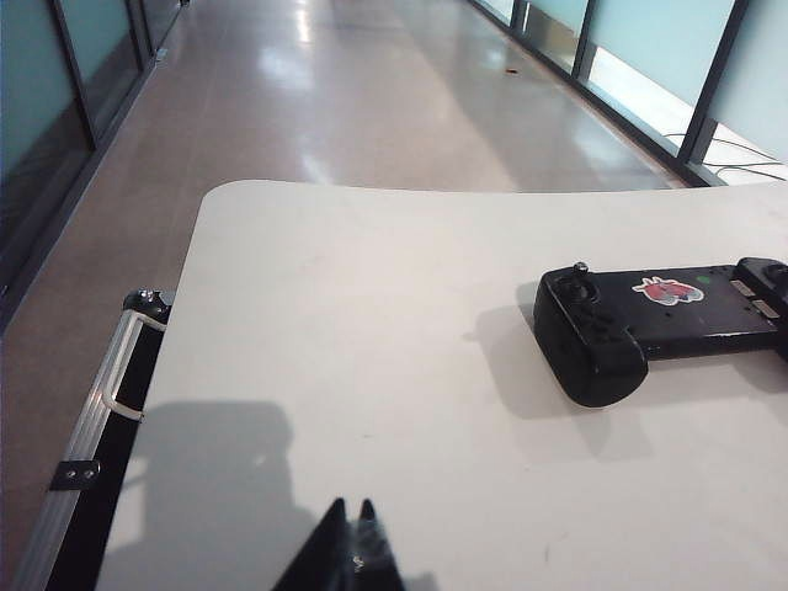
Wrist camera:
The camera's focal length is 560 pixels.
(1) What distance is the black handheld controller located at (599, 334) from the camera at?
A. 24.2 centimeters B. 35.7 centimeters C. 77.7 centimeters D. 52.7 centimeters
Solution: B
